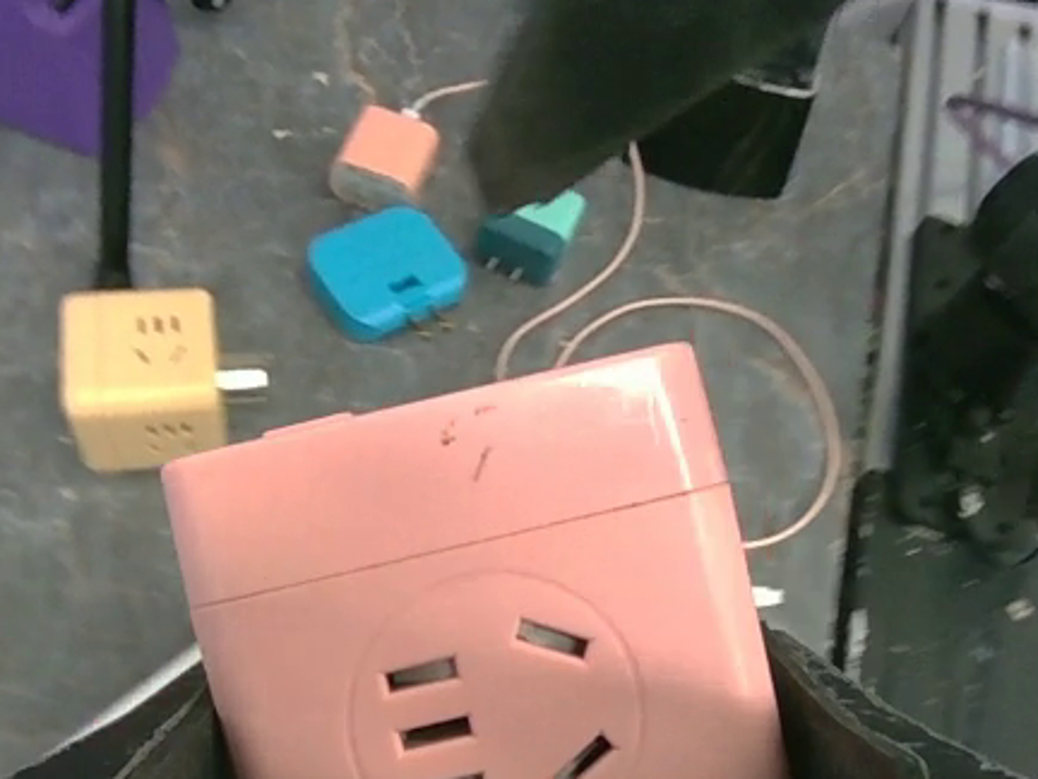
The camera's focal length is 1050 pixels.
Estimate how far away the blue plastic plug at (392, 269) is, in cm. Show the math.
True size ≈ 6.8 cm
Endpoints: (321, 299), (449, 246)
Apparent size = √((449 − 321)² + (299 − 246)²) = 139 px
Distance from the camera = focal length × true size / apparent size = 1050 × 6.8 / 139 = 51.4 cm
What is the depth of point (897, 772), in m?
0.091
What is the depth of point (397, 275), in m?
0.489
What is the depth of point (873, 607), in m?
0.472
